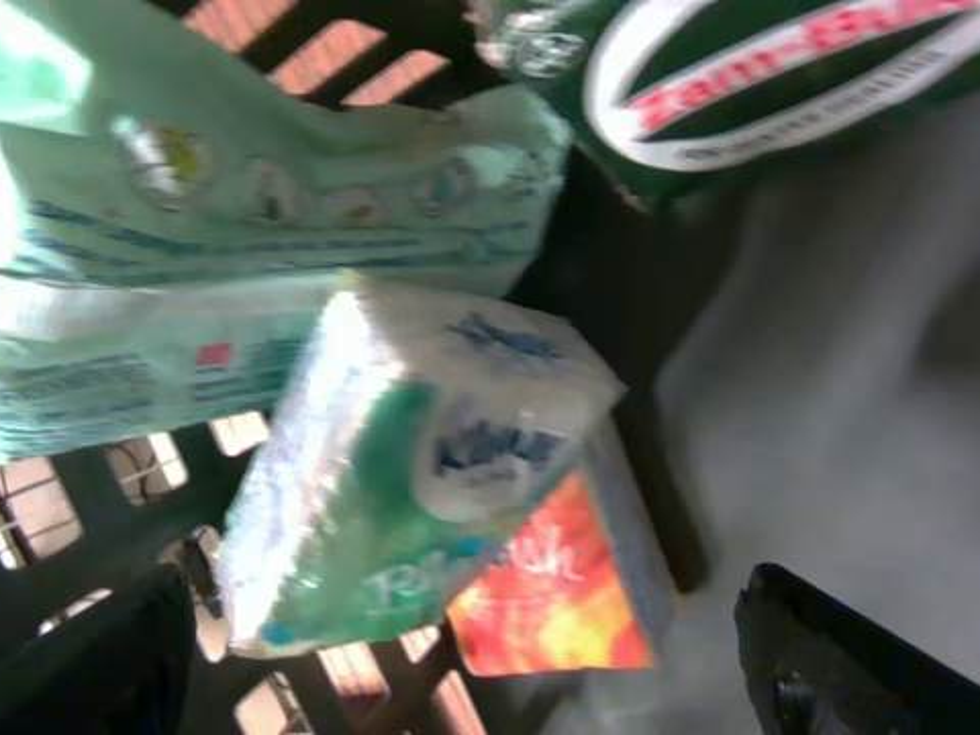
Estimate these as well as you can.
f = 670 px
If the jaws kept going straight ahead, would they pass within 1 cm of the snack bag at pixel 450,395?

Nope.

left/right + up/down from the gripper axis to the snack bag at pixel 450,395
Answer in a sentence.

Go 0.1 cm to the left and 2.6 cm up.

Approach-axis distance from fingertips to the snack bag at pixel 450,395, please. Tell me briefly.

1.5 cm from the fingertips.

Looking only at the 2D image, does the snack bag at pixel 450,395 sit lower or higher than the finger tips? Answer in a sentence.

The snack bag at pixel 450,395 is higher in the 2D image.

